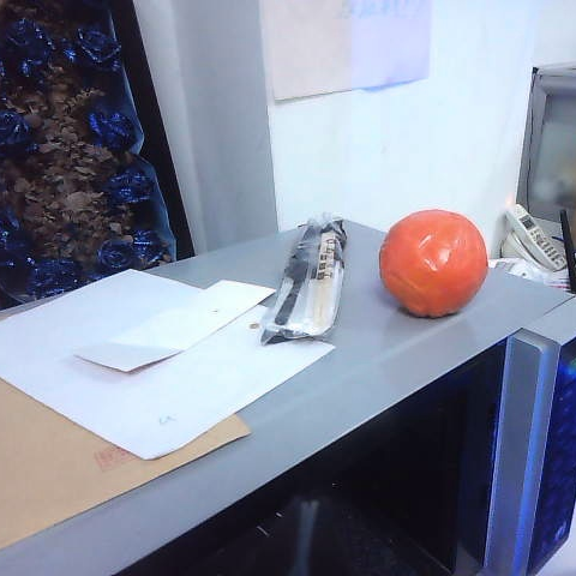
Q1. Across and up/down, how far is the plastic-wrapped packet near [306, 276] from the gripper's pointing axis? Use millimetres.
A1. It's 37 millimetres to the left and 120 millimetres down in the gripper's frame.

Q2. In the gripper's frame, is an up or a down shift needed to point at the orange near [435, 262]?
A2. In the gripper's frame, pointing straight at the orange near [435, 262] requires the gripper to move down.

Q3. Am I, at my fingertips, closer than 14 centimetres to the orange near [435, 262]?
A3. no

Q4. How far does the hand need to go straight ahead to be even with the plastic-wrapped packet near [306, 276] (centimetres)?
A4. 31.5 centimetres in the pointing direction.

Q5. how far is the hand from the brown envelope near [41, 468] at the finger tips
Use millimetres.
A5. That's about 218 millimetres.

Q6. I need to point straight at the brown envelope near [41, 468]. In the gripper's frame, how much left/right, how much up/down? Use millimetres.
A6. In the gripper's frame, pointing the fingers straight at the brown envelope near [41, 468] calls for a shift of 141 millimetres to the left and 118 millimetres down.

